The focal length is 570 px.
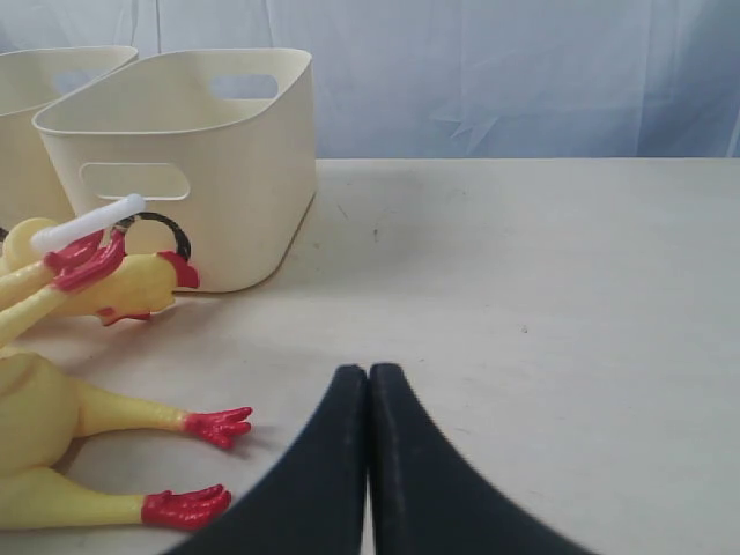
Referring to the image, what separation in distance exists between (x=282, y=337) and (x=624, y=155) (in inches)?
22.10

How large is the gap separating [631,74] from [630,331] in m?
0.43

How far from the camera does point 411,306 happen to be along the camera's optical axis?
438 millimetres

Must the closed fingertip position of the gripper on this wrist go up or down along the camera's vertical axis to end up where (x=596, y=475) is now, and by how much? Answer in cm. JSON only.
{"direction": "down", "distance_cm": 8.5}

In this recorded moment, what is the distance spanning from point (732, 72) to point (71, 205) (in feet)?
2.36

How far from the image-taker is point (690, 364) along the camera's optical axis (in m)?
0.37

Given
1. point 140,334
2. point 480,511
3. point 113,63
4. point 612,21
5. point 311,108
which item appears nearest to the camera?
point 480,511

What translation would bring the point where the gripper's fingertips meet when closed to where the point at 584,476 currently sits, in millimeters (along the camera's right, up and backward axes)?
(115, -86, -184)

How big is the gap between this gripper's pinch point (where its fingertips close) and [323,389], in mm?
256

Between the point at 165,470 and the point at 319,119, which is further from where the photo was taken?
the point at 319,119

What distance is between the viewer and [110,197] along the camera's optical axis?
16.49 inches

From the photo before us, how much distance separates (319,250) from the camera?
51.8 centimetres

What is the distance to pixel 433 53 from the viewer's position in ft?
2.43

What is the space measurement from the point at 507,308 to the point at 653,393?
0.12 metres

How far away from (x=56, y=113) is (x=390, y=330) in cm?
30.6

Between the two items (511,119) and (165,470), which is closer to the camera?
(165,470)

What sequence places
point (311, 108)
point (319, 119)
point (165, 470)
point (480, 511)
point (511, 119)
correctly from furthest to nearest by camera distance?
1. point (319, 119)
2. point (511, 119)
3. point (311, 108)
4. point (165, 470)
5. point (480, 511)

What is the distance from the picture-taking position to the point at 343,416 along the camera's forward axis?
0.09 meters

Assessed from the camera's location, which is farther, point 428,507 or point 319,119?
point 319,119

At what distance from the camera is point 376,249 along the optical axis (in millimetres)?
514

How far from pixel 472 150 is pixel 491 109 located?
0.06 m

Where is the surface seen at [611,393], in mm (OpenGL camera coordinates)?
(149, -85, -352)

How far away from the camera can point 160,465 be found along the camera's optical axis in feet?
1.07

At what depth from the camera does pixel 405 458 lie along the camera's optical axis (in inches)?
3.17

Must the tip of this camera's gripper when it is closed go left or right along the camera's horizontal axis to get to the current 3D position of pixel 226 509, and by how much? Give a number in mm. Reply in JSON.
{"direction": "left", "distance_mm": 73}

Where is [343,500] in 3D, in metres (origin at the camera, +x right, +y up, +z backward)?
(-0.003, -0.030, -0.070)

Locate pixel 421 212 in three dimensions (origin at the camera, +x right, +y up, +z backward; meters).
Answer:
(0.053, 0.043, -0.569)
